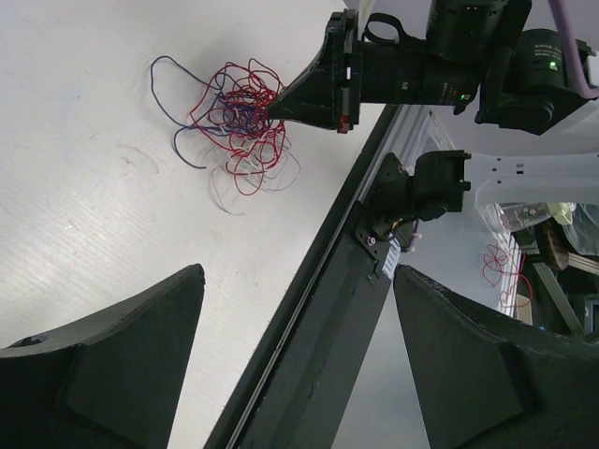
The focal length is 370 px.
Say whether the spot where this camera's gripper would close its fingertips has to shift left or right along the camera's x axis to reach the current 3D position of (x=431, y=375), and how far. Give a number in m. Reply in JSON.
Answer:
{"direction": "right", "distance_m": 0.040}

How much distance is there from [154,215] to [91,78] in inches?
5.54

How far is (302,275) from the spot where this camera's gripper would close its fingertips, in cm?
33.7

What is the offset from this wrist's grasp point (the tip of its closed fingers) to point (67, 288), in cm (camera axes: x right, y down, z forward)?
(-19.5, 3.2, 15.7)

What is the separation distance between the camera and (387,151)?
653 millimetres

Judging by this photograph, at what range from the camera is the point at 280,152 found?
18.95 inches

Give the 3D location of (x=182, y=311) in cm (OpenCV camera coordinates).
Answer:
(-4.0, 2.7, 12.3)

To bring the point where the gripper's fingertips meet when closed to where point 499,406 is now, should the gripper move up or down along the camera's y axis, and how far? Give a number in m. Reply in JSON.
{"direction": "down", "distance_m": 0.018}

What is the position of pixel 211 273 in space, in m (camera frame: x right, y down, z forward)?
(-0.097, 0.047, 0.396)

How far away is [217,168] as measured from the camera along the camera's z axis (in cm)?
41.9

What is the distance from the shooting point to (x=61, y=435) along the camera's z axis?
0.07m

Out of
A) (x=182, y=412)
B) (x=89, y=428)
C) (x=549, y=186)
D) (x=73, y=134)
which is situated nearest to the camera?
(x=89, y=428)

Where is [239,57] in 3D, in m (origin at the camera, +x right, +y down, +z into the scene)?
(-0.080, -0.220, 0.464)

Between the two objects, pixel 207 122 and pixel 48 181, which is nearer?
pixel 48 181

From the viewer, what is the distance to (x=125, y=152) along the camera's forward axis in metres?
0.35

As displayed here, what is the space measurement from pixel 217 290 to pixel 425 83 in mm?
290

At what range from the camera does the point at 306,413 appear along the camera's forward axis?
0.45m

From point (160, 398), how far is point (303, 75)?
0.33 m

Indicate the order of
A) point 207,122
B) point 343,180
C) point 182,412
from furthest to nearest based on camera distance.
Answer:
point 343,180
point 207,122
point 182,412

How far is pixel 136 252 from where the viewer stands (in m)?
0.35

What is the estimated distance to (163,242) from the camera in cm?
36.6

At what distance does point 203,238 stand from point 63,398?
339mm

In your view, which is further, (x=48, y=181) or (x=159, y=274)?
(x=159, y=274)

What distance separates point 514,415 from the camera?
0.219 feet

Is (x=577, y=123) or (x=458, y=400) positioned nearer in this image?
(x=458, y=400)

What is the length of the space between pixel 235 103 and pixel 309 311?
273 mm
